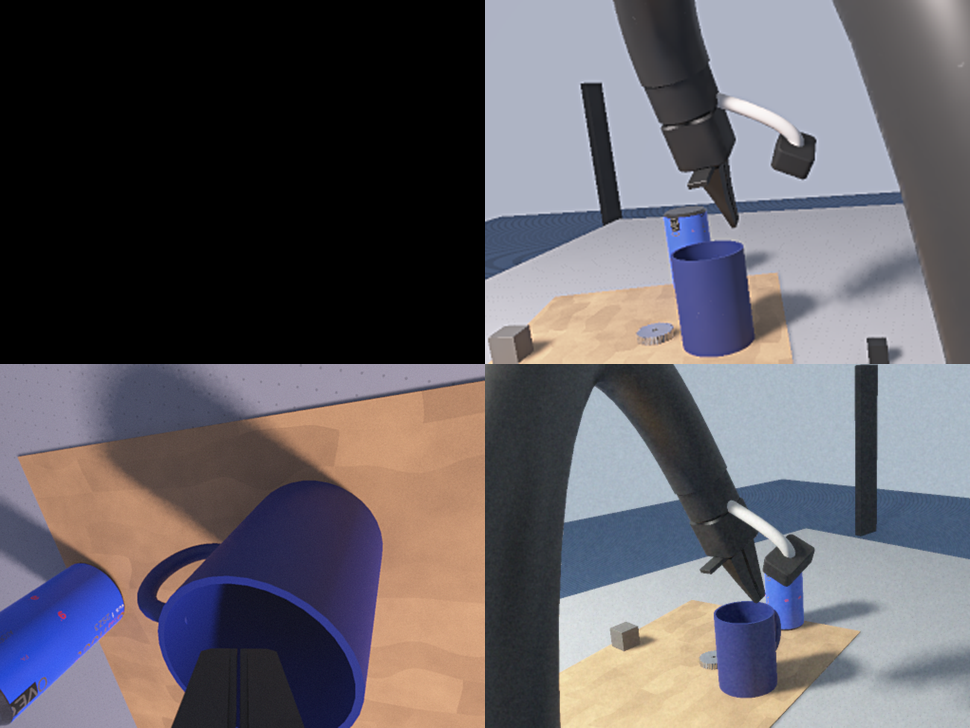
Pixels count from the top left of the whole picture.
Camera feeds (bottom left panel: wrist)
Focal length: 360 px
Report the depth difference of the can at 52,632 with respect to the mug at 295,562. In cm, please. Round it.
13

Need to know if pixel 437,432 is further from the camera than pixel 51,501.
no

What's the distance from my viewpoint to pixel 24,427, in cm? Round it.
28

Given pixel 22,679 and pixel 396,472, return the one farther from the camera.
pixel 22,679

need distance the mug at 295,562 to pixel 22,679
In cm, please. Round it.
21

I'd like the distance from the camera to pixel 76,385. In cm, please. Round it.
25

